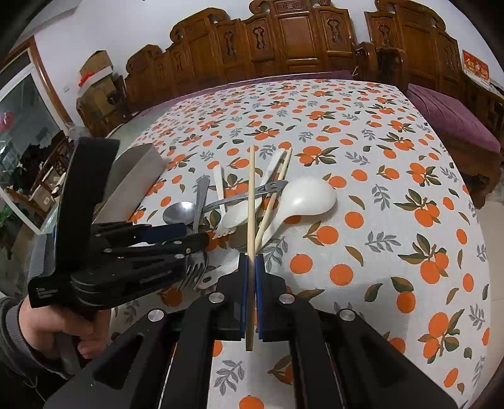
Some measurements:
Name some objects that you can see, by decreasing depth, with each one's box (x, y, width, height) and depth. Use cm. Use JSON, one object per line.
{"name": "cardboard box", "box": [93, 144, 73, 79], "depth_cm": 27.7}
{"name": "white plastic fork", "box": [213, 165, 23, 73], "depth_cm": 21.3}
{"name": "large white spoon", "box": [214, 149, 72, 89], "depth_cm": 20.4}
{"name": "large white spoon", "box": [198, 176, 138, 113], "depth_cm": 17.6}

